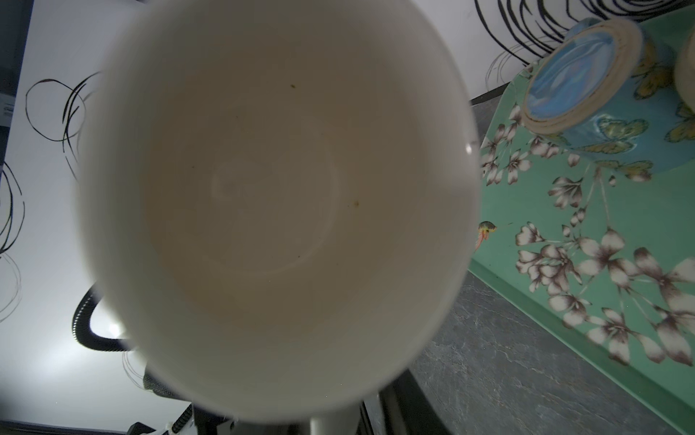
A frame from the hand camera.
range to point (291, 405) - 6.3 cm
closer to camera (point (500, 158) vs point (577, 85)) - Point (577, 85)
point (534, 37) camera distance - 36.3 cm
